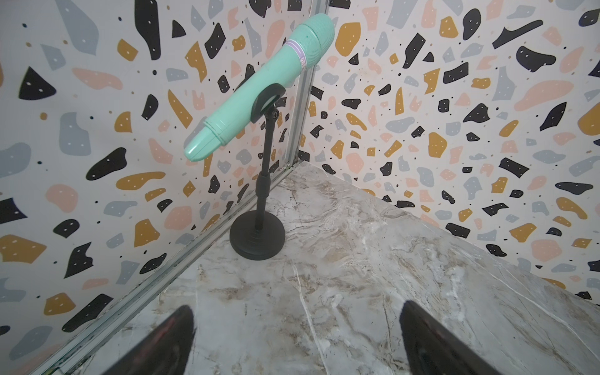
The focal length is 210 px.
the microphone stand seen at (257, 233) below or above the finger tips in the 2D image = above
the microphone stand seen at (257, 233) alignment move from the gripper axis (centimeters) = left by 7.7, then down by 16.8
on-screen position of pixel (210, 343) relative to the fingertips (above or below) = below
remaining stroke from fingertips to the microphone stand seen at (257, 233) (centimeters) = 28.0
